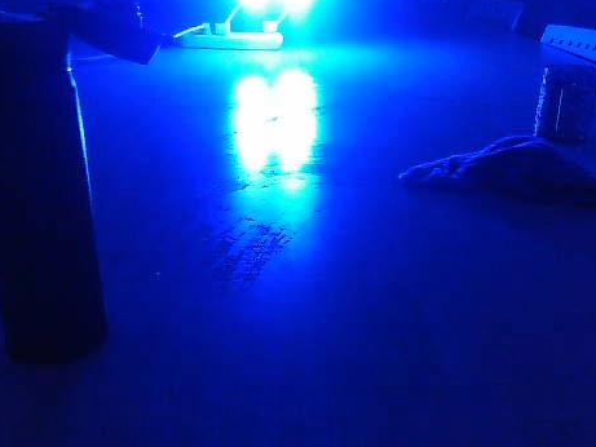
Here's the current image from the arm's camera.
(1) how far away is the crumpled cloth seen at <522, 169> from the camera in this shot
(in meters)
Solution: The depth is 0.664 meters.
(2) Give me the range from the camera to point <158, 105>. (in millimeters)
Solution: Close to 1050 millimeters.
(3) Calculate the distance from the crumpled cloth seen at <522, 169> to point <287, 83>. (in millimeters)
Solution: My estimate is 681 millimeters.
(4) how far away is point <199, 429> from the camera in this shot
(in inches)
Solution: Around 12.7 inches.
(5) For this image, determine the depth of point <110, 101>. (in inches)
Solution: 42.6 inches or so.
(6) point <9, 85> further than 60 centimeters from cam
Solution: no
